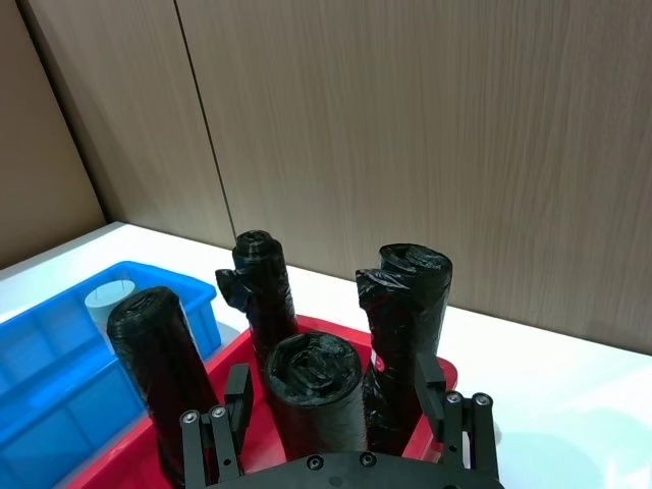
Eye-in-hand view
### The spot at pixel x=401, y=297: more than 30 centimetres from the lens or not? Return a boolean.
false

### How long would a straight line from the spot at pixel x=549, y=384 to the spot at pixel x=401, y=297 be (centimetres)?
21.0 centimetres

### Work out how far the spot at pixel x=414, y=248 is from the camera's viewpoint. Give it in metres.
0.259 metres

